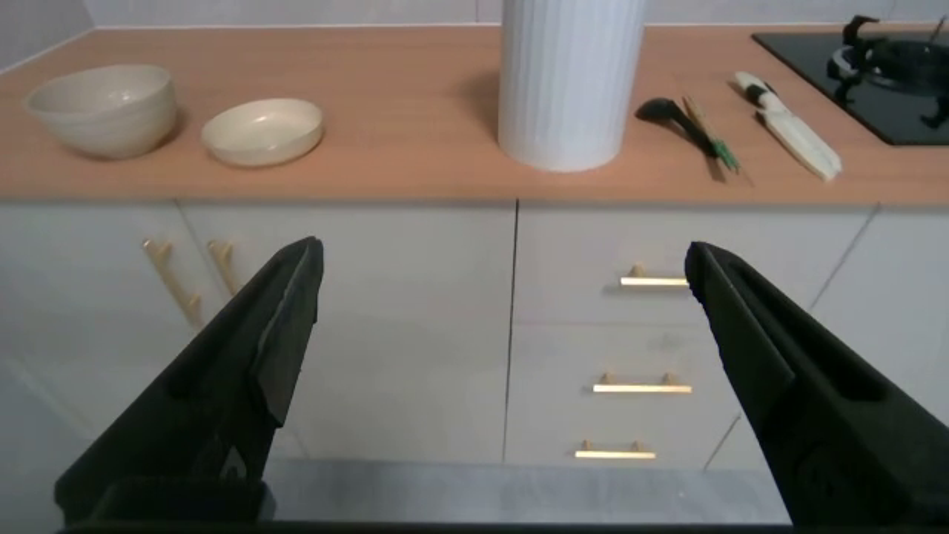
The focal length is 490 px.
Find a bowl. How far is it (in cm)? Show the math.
Location: (264, 132)
Endpoints: (202, 139), (323, 126)
Size in the image = sqrt((323 - 202)**2 + (139 - 126)**2) = 122 px
Actual size ~ 13.4 cm
Distance from the camera = focal length * actual size / size in the image = 490 * 13.4 / 122 = 53.8 cm
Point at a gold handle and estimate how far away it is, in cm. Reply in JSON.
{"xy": [156, 249], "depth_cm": 56.8}
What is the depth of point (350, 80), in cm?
70.1
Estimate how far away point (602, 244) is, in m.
0.544
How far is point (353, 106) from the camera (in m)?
0.628
